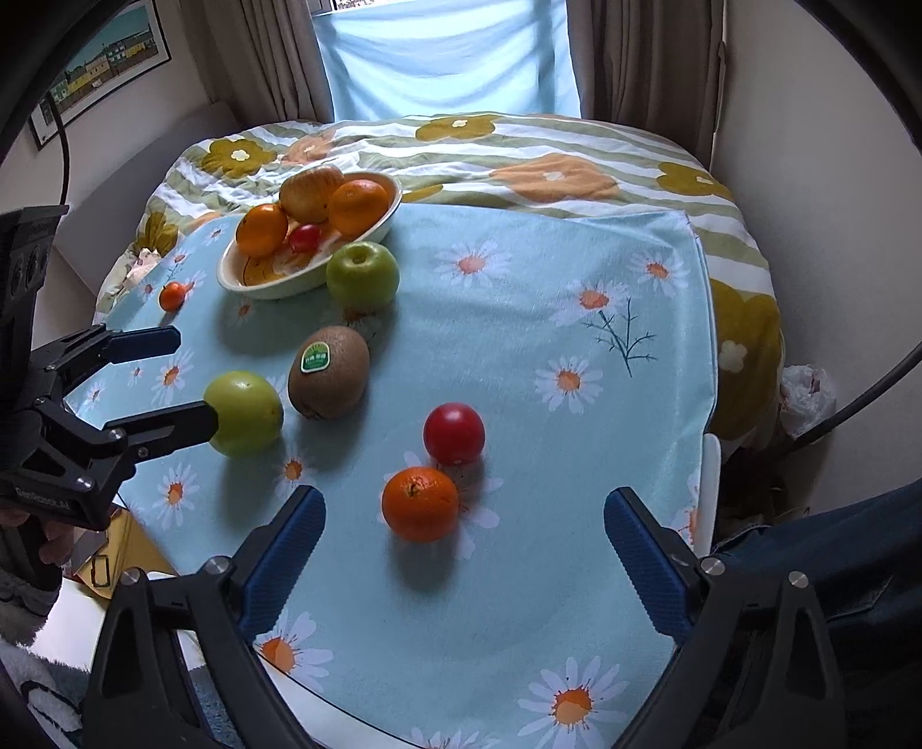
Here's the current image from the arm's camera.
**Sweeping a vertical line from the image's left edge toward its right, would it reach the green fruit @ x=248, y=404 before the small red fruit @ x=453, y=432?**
yes

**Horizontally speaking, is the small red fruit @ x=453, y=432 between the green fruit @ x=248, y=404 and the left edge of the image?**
no

